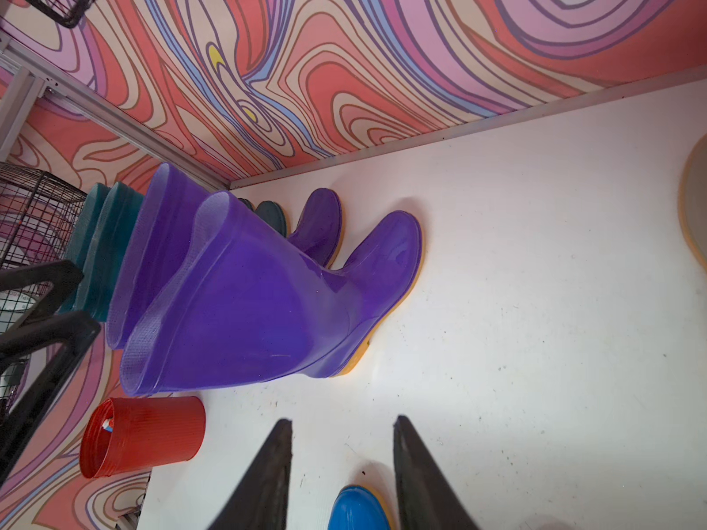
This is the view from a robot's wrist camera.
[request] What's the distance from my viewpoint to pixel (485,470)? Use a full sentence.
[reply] Along the camera's viewing axis, pixel (485,470) is 31.7 centimeters out.
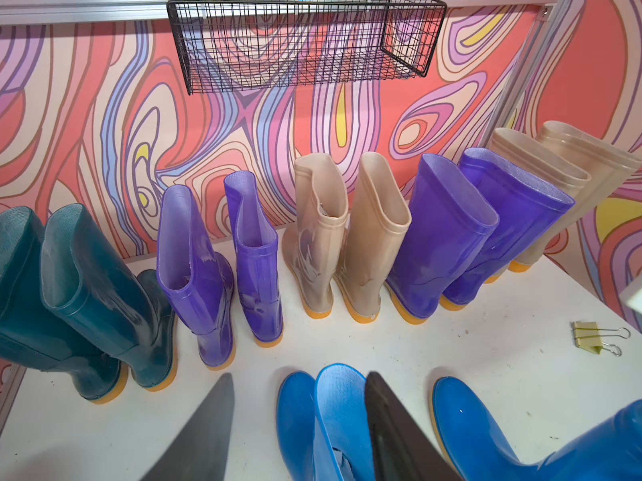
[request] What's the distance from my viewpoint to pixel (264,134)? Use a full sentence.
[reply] Along the camera's viewing axis, pixel (264,134) is 58.9 centimeters out.
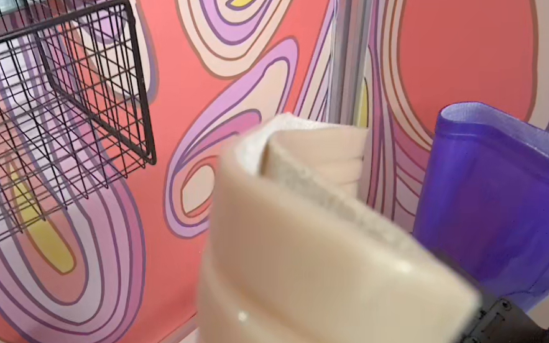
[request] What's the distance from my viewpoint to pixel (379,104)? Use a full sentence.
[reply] Along the camera's viewing axis, pixel (379,104) is 67.2 centimeters out.
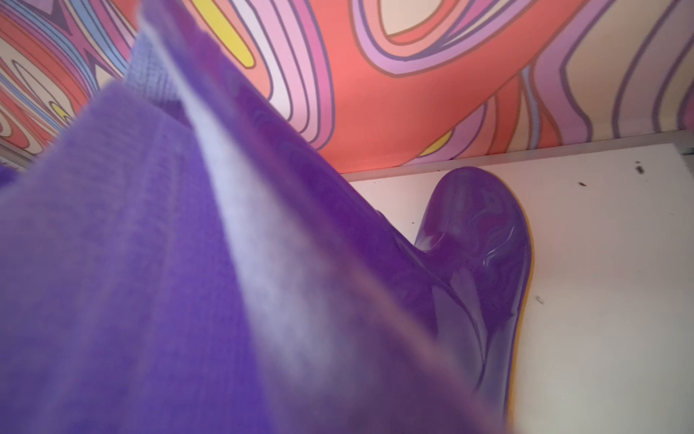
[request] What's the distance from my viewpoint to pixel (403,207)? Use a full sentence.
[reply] Along the camera's viewing axis, pixel (403,207) is 31.5 centimeters out.
